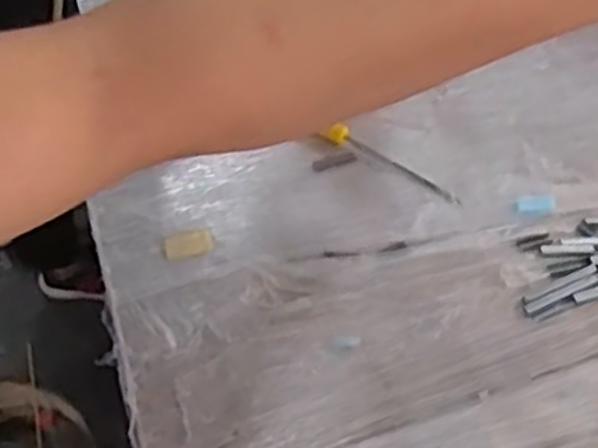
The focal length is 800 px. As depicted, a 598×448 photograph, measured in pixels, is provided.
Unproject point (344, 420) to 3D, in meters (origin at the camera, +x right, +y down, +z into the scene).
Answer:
(0.050, 0.216, 0.886)

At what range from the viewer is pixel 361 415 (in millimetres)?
890

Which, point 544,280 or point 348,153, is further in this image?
point 348,153

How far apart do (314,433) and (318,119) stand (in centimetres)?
62.7

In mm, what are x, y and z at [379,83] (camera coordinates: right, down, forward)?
(30, -52, 296)

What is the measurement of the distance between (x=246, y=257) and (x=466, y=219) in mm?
281

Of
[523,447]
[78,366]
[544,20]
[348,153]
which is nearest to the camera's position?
[544,20]

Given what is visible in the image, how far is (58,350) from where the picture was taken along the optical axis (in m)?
1.605

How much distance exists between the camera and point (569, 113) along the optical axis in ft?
3.665

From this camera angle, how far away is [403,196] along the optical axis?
1.033m

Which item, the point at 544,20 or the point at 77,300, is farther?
the point at 77,300

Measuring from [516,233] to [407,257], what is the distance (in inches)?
5.60

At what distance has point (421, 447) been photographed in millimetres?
876

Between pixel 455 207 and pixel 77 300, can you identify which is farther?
pixel 77 300

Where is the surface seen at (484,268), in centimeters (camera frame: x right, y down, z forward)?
(22.5, 5.4, 96.4)

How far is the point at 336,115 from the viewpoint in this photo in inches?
12.28

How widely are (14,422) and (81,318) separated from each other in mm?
315

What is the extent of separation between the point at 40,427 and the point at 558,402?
788mm

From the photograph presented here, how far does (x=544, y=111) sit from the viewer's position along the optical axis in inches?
44.52

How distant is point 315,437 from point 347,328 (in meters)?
0.131

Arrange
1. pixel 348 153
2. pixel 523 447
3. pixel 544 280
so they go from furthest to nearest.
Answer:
pixel 348 153
pixel 544 280
pixel 523 447

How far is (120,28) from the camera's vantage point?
0.966ft

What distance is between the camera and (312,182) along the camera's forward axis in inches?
41.49
